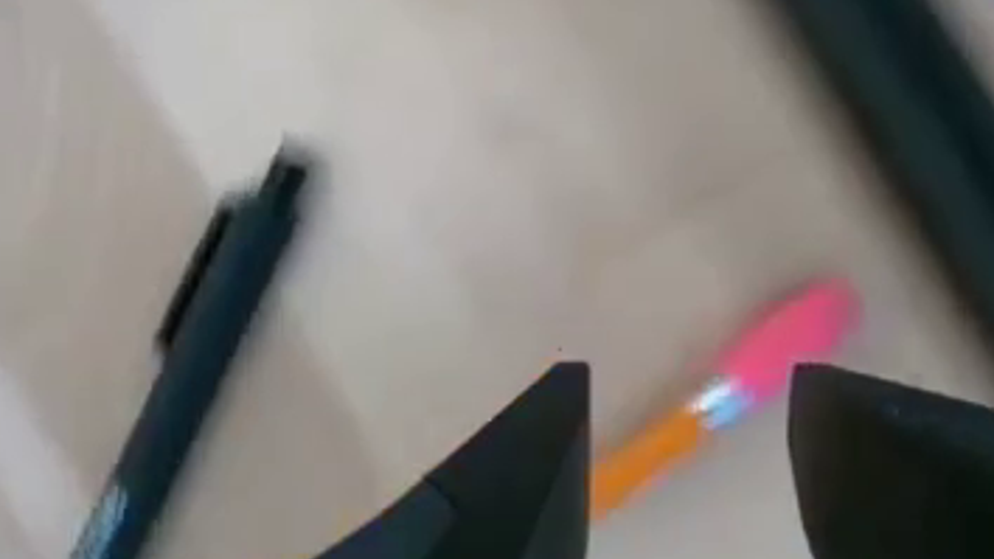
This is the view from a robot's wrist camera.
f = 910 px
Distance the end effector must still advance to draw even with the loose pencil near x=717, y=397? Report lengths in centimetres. 4.5
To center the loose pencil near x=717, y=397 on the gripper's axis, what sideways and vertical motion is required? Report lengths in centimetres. right by 0.8 and down by 2.5
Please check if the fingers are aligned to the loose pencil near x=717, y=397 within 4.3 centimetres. Yes.
